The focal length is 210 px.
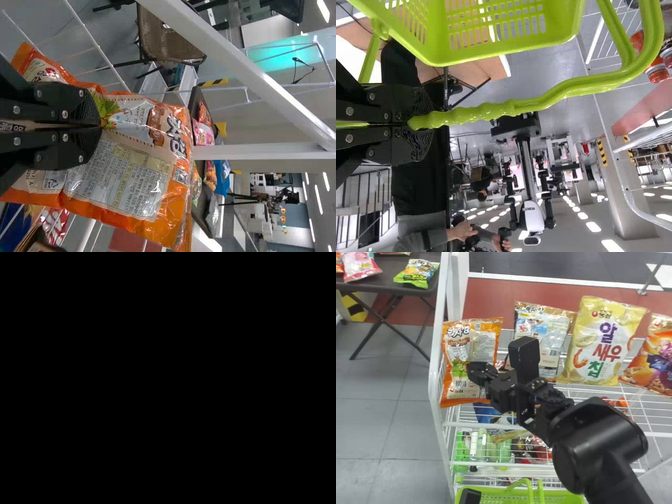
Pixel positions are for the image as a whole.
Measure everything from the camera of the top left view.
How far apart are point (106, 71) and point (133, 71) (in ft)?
1.169

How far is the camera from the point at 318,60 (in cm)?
162.7

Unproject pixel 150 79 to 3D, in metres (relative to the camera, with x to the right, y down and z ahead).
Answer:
(-0.204, -0.478, 2.183)

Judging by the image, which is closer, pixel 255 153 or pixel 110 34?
pixel 255 153

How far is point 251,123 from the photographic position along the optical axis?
5.493ft

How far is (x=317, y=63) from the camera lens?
1622 mm

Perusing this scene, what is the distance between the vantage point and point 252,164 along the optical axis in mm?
2063

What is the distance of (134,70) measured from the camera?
6.738 feet

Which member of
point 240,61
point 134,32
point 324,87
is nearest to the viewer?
point 240,61

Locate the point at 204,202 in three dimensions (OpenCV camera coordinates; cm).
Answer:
(20.5, 46.2, 122.4)

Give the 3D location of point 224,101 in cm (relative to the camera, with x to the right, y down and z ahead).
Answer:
(48.2, -21.0, 182.8)

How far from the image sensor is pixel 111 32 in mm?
1803

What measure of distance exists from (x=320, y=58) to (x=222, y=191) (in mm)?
1303

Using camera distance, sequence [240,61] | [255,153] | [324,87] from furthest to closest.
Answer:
1. [324,87]
2. [255,153]
3. [240,61]

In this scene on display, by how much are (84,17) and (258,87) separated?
1768 mm

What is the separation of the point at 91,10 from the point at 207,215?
5.688 ft

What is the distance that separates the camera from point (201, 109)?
1.336 metres

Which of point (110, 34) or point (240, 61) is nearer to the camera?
point (240, 61)

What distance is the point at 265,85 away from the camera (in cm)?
18.0

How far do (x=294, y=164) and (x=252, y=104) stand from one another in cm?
73.2

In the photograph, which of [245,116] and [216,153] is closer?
[216,153]

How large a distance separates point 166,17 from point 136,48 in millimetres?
2107

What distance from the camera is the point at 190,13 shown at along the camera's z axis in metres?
0.154
